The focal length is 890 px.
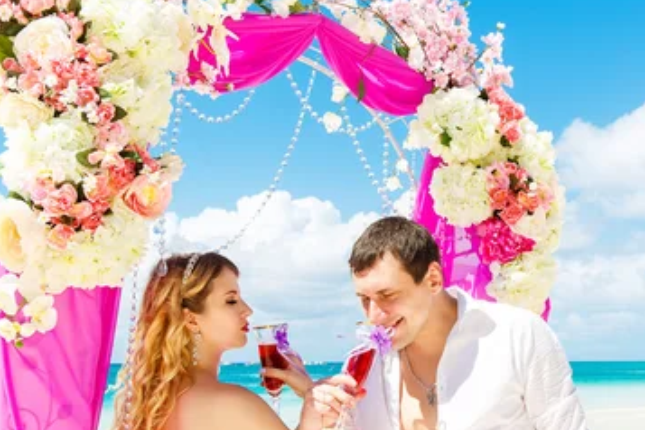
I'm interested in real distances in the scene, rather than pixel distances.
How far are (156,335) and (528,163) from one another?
2.28 metres

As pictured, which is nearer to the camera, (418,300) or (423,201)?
(418,300)

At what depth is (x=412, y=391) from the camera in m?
2.72

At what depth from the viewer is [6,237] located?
2776 millimetres

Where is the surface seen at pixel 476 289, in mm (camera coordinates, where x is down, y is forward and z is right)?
(389, 4571, 799)

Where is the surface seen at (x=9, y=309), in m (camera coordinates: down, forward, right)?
(0.29, 2.80, -0.95)

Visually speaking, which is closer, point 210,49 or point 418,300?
point 418,300

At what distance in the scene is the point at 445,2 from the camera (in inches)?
177

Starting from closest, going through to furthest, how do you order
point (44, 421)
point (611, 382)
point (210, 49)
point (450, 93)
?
point (44, 421) < point (210, 49) < point (450, 93) < point (611, 382)

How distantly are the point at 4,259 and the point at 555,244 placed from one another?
2781 millimetres

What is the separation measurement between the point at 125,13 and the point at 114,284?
87 cm

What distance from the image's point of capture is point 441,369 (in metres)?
2.62

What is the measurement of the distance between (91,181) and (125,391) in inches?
27.4

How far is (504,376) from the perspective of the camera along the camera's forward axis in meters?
2.51

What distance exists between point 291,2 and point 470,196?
1249 mm

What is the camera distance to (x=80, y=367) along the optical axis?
2.99 m

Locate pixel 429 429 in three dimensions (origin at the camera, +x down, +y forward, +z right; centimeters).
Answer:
(65, 265, 32)

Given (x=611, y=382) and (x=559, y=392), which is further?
(x=611, y=382)

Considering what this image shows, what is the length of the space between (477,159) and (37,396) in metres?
2.41

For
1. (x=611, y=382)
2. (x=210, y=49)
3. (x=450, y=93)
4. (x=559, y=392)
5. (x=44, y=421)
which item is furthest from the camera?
(x=611, y=382)

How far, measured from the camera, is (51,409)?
9.58 ft

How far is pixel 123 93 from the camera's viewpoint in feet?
9.59

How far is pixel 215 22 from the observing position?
3348mm
